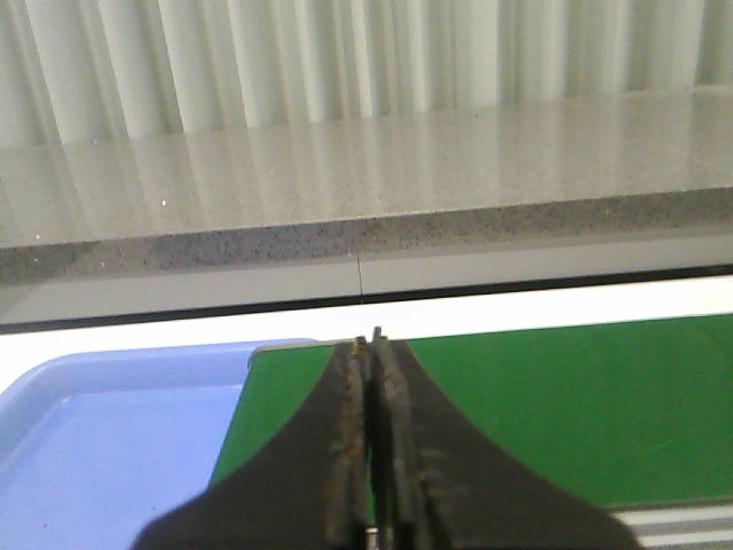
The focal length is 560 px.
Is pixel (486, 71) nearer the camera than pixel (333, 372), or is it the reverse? Pixel (333, 372)
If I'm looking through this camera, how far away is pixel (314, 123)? About 1.051 m
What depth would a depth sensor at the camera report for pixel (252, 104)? About 1.037 m
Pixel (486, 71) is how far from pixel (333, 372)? About 1.008 m
